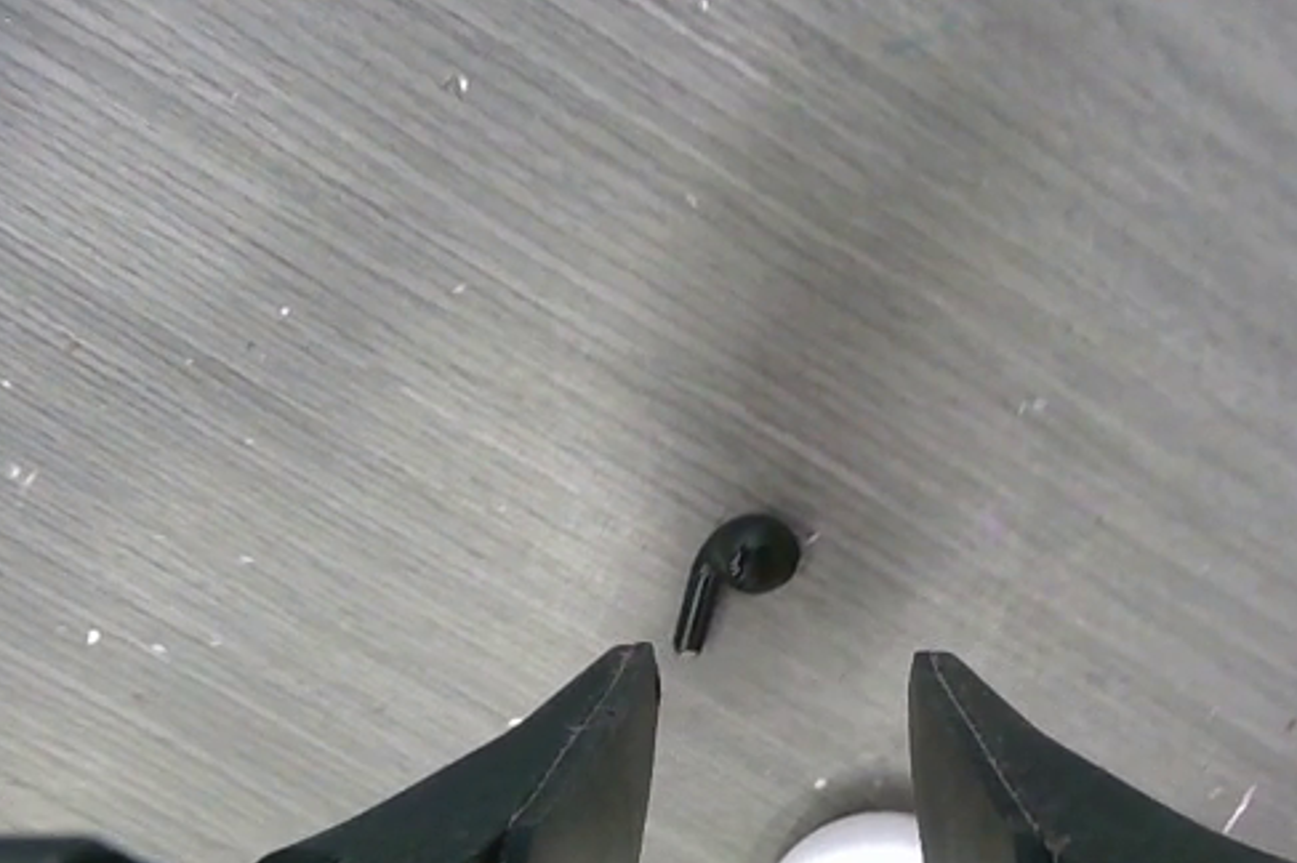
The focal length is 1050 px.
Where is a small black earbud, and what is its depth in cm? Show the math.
Location: (752, 550)
Edge pixels: (680, 611), (786, 527)
Span in pixels = √((786 - 680)² + (611 - 527)²) = 135 px
Physical span ≈ 2.6 cm
Distance from the camera = focal length × physical span / span in pixels = 1050 × 2.6 / 135 = 20.2 cm
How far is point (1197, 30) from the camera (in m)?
0.179
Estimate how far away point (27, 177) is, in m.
0.186
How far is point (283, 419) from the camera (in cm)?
19.6
